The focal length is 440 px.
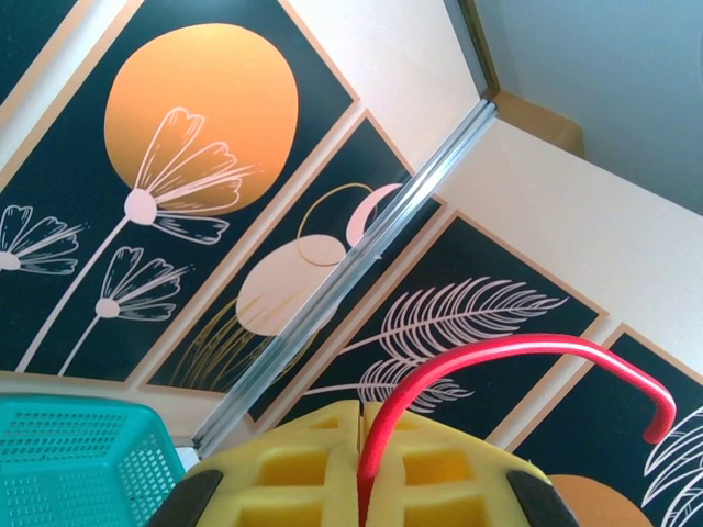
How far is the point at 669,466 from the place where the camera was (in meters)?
0.59

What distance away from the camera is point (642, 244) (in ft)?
2.25

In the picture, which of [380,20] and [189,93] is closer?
[189,93]

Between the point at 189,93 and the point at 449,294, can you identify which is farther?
the point at 449,294

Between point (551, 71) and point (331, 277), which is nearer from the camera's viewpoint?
point (331, 277)

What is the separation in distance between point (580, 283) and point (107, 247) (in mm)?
720

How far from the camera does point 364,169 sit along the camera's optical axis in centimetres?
79.2

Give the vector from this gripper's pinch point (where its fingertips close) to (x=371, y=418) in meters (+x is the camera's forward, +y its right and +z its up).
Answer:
(-0.014, 0.003, 0.006)

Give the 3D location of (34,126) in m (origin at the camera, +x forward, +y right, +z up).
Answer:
(0.449, -0.329, 0.145)

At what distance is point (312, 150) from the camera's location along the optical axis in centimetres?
69.4

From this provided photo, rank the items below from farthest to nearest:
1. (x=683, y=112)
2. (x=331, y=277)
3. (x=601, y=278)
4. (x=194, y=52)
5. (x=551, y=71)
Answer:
1. (x=551, y=71)
2. (x=683, y=112)
3. (x=331, y=277)
4. (x=601, y=278)
5. (x=194, y=52)

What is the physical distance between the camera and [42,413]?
0.60m

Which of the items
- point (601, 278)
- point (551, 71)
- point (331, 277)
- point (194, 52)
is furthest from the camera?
point (551, 71)

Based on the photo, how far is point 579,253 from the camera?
28.63 inches

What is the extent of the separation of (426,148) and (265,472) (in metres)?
0.85

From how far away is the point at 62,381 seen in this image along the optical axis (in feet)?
2.17

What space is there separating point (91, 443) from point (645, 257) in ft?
3.03

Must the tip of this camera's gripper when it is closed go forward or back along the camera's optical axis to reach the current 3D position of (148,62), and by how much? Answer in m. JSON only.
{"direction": "forward", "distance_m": 0.384}

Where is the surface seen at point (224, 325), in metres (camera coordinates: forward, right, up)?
(0.810, -0.233, -0.111)

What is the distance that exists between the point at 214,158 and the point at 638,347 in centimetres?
67.9

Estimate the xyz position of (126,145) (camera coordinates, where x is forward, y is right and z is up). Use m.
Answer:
(0.516, -0.266, 0.144)

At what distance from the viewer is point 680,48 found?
1.71 meters

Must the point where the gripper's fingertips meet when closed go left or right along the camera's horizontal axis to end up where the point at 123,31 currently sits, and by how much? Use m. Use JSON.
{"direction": "left", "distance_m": 0.236}

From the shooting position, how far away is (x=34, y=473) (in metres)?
0.62

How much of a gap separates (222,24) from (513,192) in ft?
1.87

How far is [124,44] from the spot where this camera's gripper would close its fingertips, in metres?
0.51

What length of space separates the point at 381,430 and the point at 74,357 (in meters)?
0.72
